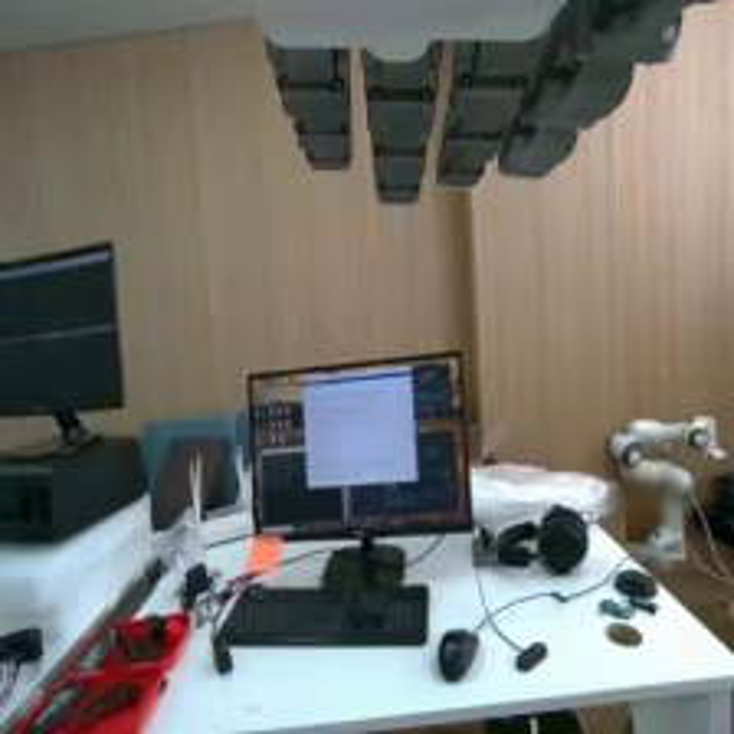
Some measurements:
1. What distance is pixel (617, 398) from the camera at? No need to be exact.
2644 mm.
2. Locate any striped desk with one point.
No striped desk in view.
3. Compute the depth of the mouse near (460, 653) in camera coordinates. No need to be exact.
785 mm.
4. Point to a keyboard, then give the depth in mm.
(326, 617), 946 mm
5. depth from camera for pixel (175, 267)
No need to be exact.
2714 mm.
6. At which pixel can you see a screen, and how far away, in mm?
(362, 450), 1099 mm
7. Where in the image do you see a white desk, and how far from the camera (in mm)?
(575, 663), 782 mm
